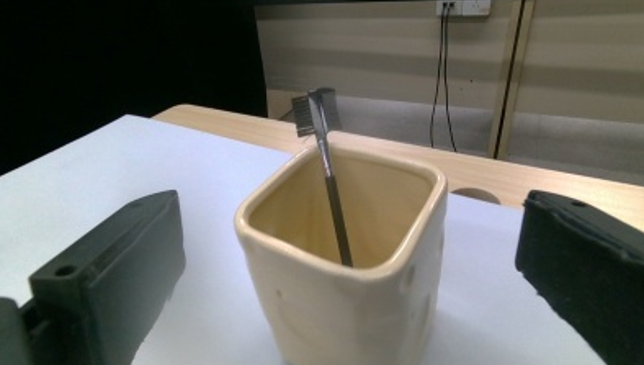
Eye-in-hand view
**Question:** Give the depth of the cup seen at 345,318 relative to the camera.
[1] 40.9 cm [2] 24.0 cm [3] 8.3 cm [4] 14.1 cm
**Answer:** 4

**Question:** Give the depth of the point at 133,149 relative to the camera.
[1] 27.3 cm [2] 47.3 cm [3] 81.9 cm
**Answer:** 2

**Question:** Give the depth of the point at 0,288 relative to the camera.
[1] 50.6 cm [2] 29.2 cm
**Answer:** 2

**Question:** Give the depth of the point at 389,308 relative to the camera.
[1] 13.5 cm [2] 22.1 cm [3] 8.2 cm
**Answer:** 1

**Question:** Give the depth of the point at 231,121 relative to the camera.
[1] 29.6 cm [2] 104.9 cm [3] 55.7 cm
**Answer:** 3

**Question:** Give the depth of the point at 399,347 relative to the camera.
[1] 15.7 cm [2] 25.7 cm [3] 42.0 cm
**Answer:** 1

